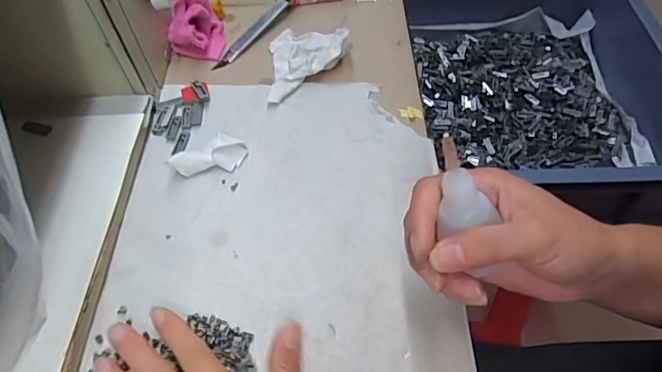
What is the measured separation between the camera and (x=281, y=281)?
302 millimetres

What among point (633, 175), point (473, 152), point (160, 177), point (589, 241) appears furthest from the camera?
point (473, 152)

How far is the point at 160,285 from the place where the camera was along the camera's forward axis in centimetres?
30.3

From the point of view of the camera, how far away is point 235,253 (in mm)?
313

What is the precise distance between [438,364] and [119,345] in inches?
7.10

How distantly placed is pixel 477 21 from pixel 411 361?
65.1 cm

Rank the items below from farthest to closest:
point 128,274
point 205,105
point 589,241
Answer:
point 205,105 → point 128,274 → point 589,241

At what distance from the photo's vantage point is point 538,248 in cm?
22.5

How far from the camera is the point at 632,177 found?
48.4cm

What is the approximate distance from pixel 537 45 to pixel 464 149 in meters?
0.263

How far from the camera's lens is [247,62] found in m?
0.432

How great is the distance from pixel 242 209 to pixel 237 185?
22mm

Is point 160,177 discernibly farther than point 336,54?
No

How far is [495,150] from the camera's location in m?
0.641

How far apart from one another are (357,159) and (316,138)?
3.9cm

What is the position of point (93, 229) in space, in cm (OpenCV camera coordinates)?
(-15.5, 2.9, 31.0)

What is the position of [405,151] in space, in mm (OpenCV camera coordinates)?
(56, -26, 358)

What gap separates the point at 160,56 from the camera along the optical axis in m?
0.415

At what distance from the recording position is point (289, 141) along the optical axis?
1.209 feet

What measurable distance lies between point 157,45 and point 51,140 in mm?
120

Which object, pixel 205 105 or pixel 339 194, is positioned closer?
pixel 339 194

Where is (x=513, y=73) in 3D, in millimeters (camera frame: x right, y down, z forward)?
(272, -168, 712)

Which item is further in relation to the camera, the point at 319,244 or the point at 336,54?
the point at 336,54
